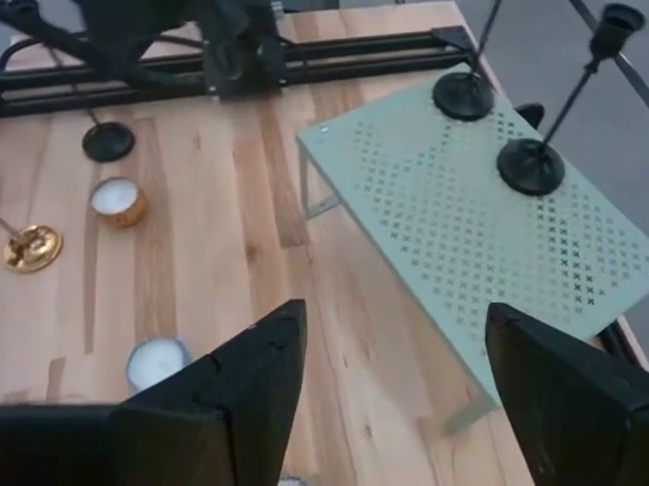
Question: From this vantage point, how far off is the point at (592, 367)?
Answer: 2.7 in.

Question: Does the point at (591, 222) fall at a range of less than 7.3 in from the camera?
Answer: Nope.

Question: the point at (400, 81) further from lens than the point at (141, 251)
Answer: Yep.

